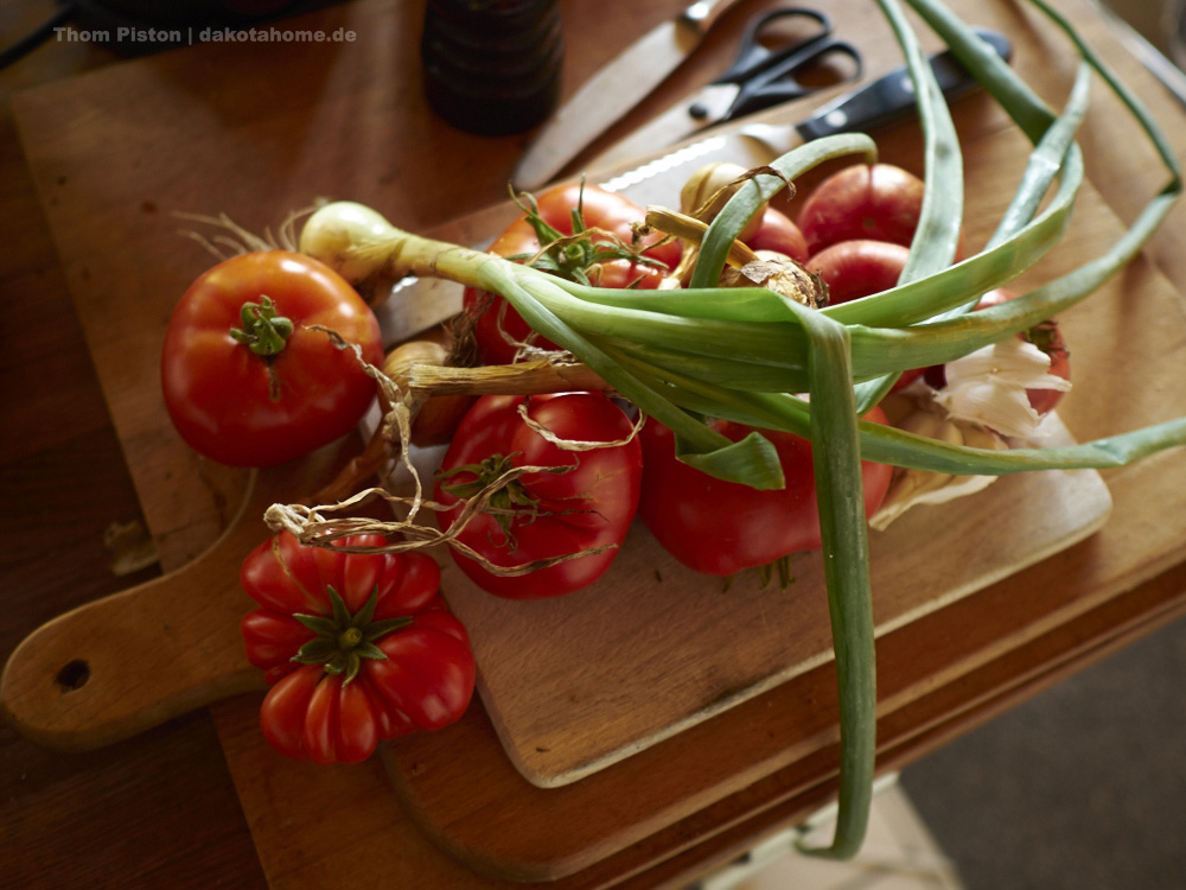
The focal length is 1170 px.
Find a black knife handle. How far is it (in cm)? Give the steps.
Position in the image: (894, 95)
Edge pixels: (802, 135), (1008, 45)
Span in the image = sqrt((1008 - 802)^2 + (135 - 45)^2) = 225 px
True span ≈ 10.5 cm
Distance from the camera = focal length * true span / span in the image = 1170 * 10.5 / 225 = 54.6 cm
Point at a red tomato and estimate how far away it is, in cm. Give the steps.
Position in the image: (738, 508)
Edge pixels: (638, 508), (882, 498)
Span in the image = sqrt((882 - 638)^2 + (508 - 498)^2) = 244 px
True span ≈ 9.1 cm
Distance from the camera = focal length * true span / span in the image = 1170 * 9.1 / 244 = 43.6 cm
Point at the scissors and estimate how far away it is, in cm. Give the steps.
Position in the image: (753, 78)
Edge pixels: (592, 164), (831, 36)
Span in the image = sqrt((831 - 592)^2 + (164 - 36)^2) = 271 px
True span ≈ 13.4 cm
Distance from the camera = focal length * true span / span in the image = 1170 * 13.4 / 271 = 57.9 cm
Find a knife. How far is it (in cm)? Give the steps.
Position in the image: (683, 159)
Edge pixels: (380, 316), (1006, 40)
Span in the image = sqrt((1006 - 380)^2 + (316 - 40)^2) = 684 px
True span ≈ 31.3 cm
Distance from the camera = focal length * true span / span in the image = 1170 * 31.3 / 684 = 53.5 cm
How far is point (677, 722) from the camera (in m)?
0.45
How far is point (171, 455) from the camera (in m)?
0.50
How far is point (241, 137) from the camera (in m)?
0.56
